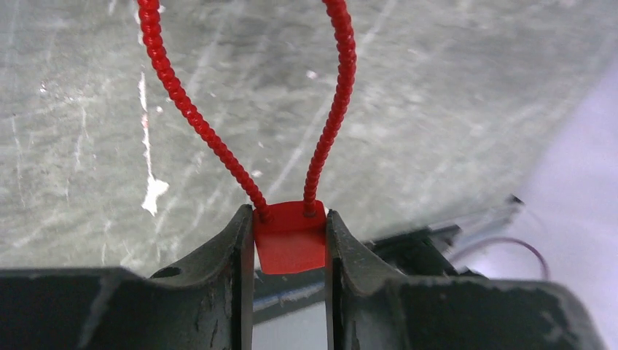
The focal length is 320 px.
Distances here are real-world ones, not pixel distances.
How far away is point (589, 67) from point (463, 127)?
0.754ft

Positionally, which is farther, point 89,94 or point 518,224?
point 518,224

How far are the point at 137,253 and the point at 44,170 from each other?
0.336 ft

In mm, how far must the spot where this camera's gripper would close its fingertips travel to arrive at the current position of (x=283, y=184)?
149

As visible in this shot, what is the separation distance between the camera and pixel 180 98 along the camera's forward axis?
0.107 m

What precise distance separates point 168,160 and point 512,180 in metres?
0.553

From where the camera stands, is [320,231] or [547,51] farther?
[547,51]

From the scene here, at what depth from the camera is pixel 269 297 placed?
400mm

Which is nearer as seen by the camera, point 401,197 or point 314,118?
point 314,118

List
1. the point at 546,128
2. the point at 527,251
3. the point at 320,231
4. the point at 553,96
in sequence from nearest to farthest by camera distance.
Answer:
the point at 320,231
the point at 553,96
the point at 546,128
the point at 527,251

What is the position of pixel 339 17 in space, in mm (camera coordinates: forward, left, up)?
(95, -10, 48)

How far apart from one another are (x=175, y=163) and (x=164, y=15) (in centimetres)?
10.1

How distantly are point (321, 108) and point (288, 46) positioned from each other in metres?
0.061

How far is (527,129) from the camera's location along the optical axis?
45.7 centimetres

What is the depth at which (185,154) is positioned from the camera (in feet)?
0.765

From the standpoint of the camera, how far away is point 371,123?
302mm

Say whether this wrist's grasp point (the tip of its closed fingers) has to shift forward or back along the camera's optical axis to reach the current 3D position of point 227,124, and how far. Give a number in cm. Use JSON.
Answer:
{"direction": "forward", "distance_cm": 8.5}

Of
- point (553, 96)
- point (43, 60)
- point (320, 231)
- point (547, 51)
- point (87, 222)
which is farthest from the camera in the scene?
point (553, 96)

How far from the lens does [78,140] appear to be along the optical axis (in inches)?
7.66

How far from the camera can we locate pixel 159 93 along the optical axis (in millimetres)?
200

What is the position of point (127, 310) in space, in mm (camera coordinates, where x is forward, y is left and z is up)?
(43, 25, -18)

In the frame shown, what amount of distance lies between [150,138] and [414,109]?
0.243 m

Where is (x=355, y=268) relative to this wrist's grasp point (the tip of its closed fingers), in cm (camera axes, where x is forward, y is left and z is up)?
(-7.0, -1.8, -0.6)

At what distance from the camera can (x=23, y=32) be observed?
6.10 inches

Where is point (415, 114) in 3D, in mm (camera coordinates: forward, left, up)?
(324, -111, 64)

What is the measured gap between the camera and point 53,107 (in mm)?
179

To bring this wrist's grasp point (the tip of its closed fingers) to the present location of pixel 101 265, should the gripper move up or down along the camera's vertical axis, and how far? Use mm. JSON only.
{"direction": "down", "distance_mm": 56}
